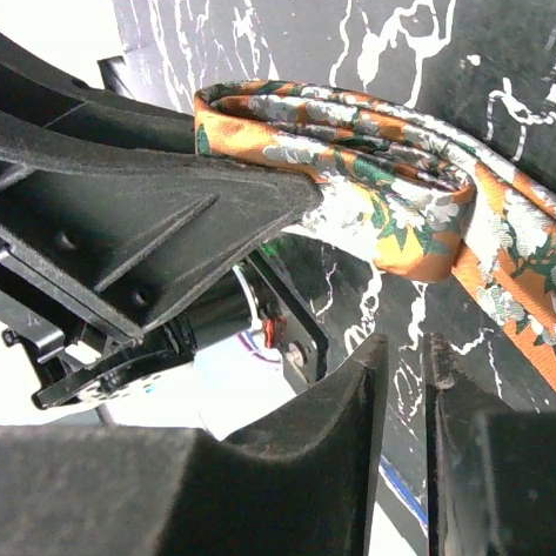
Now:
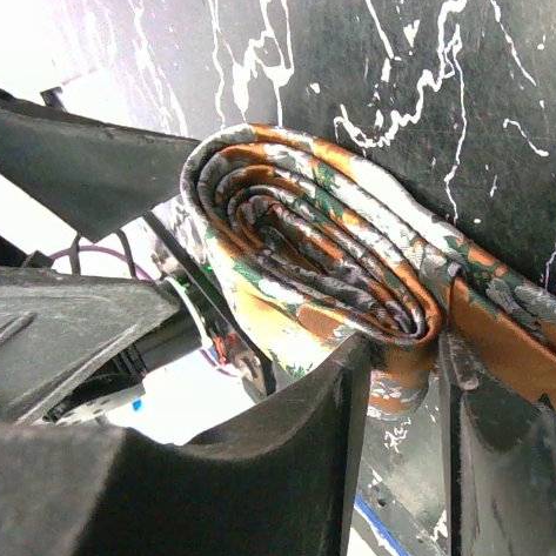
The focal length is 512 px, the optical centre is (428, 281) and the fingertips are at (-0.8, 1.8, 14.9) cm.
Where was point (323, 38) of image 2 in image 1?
[500, 7]
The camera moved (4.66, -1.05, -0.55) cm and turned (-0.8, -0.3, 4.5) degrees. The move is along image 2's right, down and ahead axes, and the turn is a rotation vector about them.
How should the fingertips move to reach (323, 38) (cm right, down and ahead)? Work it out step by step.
In image 1: (500, 7)
Lens distortion: small
With the camera's turn undone = (500, 7) rotated by (0.8, 0.3, -4.5) degrees = (481, -7)
Parallax in x = 481 - 323 = 158 px
Pixels from centre = 481 - 428 = 53 px
Depth = (focal length · move right - pixels from centre · move ahead) / parallax = (512 · 4.66 - 53 · (-0.55)) / 158 = (2385.92 - (-29.15)) / 158 = 2415.07 / 158 = 15.3 cm
Right of the camera = (x - centre x) · depth / focal length = (323 - 428) · 15.3 / 512 = -3.1 cm
Down from the camera = (y - centre y) · depth / focal length = (38 - 281) · 15.3 / 512 = -7.3 cm
Offset = (right, down, depth) - fingertips = (-3.1, -7.3, 15.3) - (-0.8, 1.8, 14.9) = (-2.3, -9.1, 0.4) cm
Between the fingers? no
